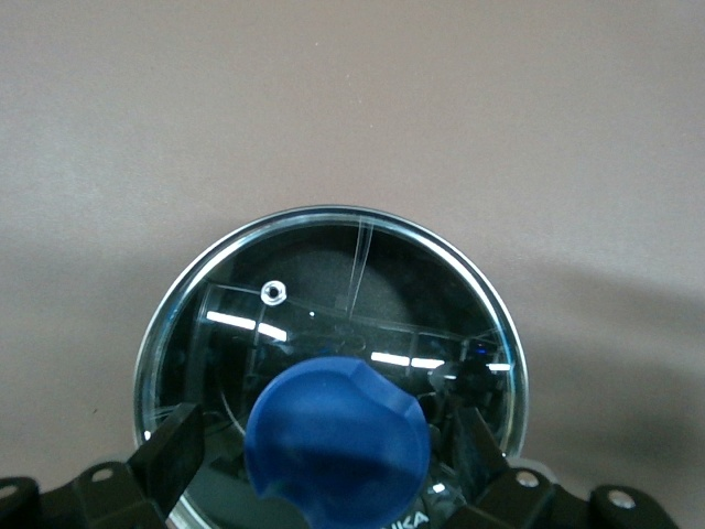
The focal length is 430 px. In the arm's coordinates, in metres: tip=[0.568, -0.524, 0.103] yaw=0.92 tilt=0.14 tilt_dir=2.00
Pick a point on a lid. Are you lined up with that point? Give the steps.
Lid: pixel (334, 281)
Going straight down, the gripper lands at: (329, 430)
Gap right in the picture ≈ 0.004 m
Gap up in the picture ≈ 0.058 m
Picture right, in the arm's axes = (cos(yaw), sin(yaw)) = (cos(0.92), sin(0.92)) = (0.606, 0.796)
Picture up, in the arm's axes = (-sin(yaw), cos(yaw)) = (-0.796, 0.606)
Move = gap right · picture right + gap up · picture up = 0.004 · (0.606, 0.796) + 0.058 · (-0.796, 0.606) = (-0.044, 0.038) m
New position = tip + move = (0.568, -0.524) + (-0.044, 0.038) = (0.524, -0.486) m
Length of the move = √((-0.044)² + 0.038²) = 0.058 m
Lined up (within 0.02 m)? 0.058 ≥ 0.02, so no
